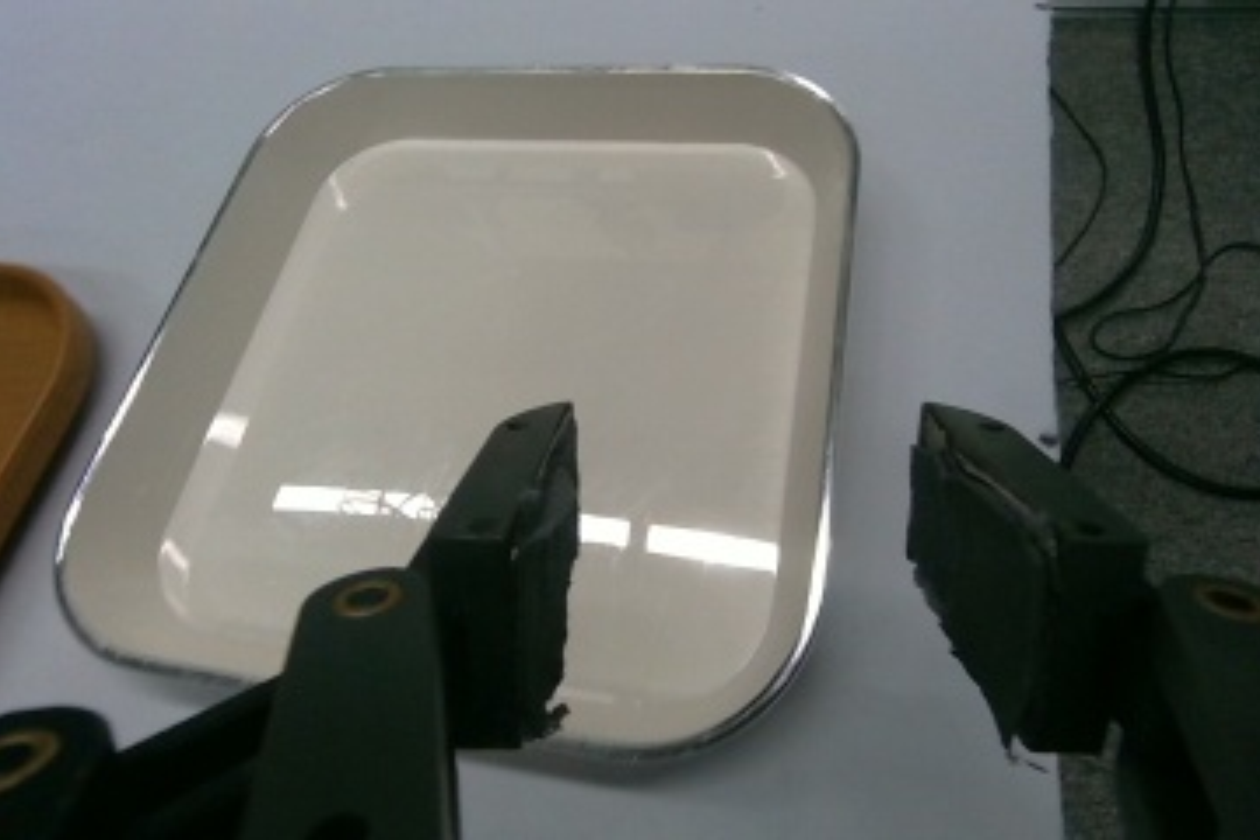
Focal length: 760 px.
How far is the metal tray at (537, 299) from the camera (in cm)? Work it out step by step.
Actual size ≈ 15.0 cm
Edge pixels: (136, 375), (831, 423)
Size in the image = √((831 − 136)² + (423 − 375)²) = 697 px
Depth = focal length × actual size / size in the image = 760 × 15.0 / 697 = 16.4 cm
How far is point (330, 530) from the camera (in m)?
0.162
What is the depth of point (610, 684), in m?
0.144
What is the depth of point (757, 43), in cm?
21.0
